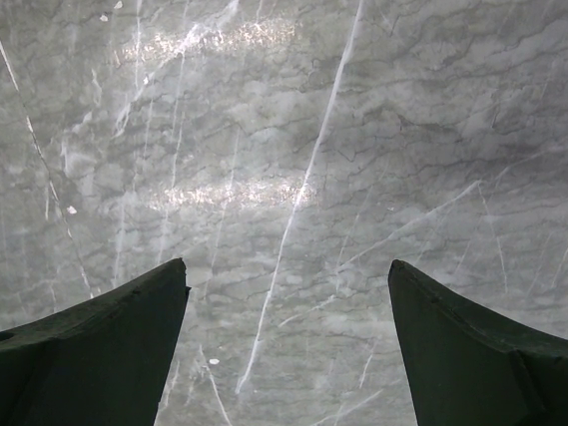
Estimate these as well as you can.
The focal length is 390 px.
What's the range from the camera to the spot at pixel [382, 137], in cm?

19.7

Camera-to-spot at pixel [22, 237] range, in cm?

28.1

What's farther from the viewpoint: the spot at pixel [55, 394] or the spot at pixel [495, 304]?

spot at pixel [495, 304]

